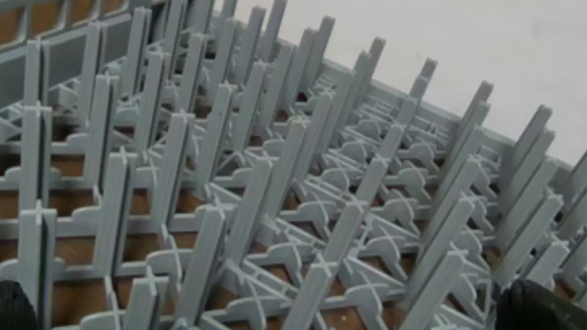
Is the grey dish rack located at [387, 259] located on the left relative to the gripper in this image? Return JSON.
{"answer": false}
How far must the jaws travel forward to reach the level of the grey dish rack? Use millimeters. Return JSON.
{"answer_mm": 210}
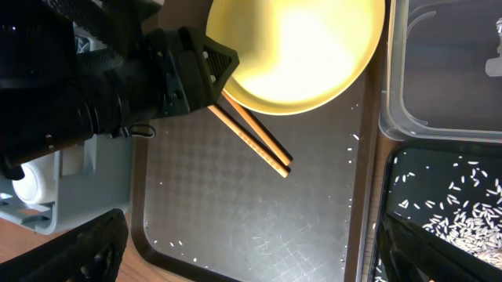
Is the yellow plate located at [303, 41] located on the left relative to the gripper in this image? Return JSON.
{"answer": false}
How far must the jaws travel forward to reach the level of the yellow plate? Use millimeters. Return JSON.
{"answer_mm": 218}
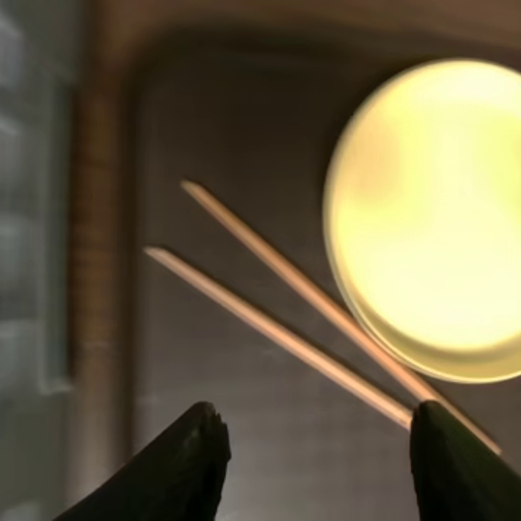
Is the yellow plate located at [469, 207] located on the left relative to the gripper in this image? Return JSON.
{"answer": false}
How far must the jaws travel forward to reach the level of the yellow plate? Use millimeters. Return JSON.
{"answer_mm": 200}
